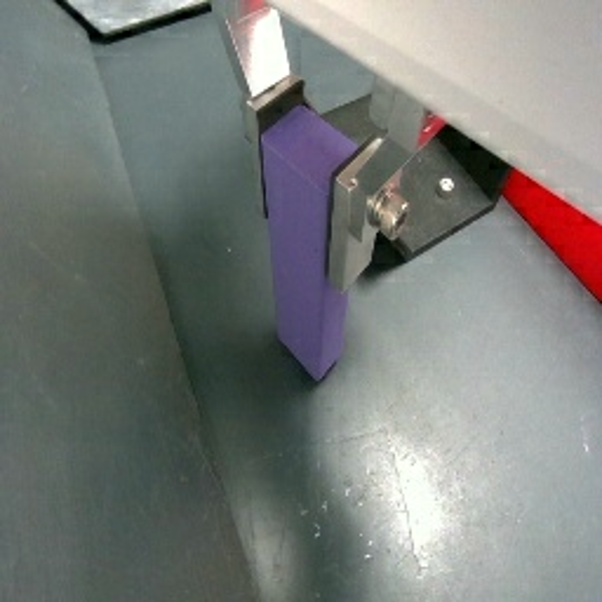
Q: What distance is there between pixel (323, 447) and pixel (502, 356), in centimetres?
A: 11.2
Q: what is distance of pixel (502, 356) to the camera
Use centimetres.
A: 21.0
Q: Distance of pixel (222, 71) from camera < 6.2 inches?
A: no
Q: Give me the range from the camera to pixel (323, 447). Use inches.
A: 7.4
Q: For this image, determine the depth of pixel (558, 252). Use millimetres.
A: 240
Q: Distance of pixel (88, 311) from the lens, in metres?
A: 0.172
